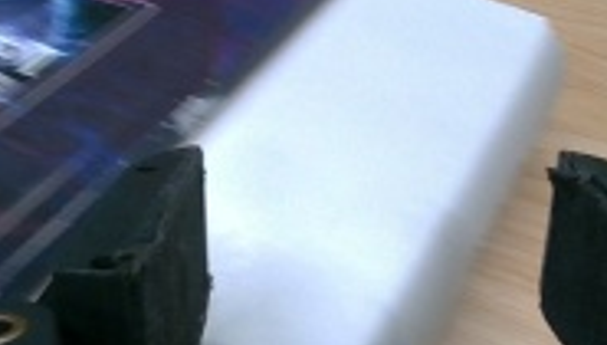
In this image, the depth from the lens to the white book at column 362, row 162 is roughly 6in.
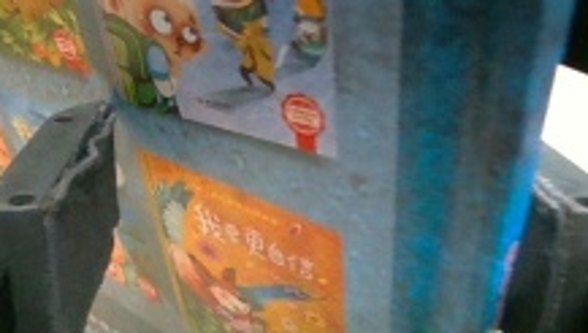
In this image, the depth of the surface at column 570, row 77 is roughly 24in.
